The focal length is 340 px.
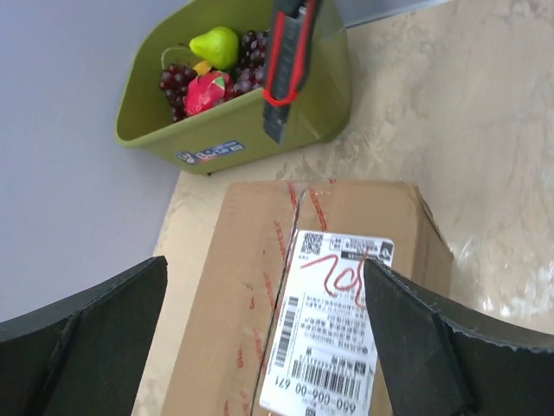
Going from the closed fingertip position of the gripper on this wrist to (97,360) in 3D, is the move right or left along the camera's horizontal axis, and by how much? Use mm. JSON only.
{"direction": "left", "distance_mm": 43}

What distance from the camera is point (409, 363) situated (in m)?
0.10

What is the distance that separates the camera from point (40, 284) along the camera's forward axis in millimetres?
509

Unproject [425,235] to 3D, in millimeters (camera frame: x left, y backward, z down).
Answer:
(-99, -234, 17)

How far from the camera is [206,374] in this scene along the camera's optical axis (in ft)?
0.89

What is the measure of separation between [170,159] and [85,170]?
141 mm

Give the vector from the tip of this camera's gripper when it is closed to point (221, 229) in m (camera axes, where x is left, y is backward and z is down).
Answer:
(0.050, -0.170, -0.007)

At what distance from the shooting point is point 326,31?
1.432ft

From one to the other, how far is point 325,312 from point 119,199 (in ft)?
1.65

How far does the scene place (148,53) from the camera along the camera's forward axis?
63.0 centimetres

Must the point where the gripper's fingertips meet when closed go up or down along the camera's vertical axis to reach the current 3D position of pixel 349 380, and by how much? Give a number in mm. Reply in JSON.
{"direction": "down", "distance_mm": 83}

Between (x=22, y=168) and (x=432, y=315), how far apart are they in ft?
1.93

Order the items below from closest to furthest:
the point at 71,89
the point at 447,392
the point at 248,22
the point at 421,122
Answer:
the point at 447,392
the point at 421,122
the point at 71,89
the point at 248,22

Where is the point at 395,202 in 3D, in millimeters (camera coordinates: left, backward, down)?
(-80, -239, -6)

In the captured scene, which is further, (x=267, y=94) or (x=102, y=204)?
(x=102, y=204)

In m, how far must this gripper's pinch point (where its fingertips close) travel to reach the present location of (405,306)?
0.07

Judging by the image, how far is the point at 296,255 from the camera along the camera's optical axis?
0.26m

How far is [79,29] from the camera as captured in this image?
54.4 centimetres

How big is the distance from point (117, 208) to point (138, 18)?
0.36 metres

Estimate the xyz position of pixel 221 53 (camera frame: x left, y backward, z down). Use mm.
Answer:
(107, -586, -275)

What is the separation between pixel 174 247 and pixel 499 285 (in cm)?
51.6

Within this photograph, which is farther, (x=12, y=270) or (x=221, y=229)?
(x=12, y=270)

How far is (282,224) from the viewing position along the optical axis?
280mm

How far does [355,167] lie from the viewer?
1.600 ft

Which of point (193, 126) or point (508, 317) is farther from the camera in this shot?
point (193, 126)

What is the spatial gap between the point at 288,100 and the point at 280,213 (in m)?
0.09

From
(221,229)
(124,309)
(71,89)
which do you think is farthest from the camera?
(71,89)
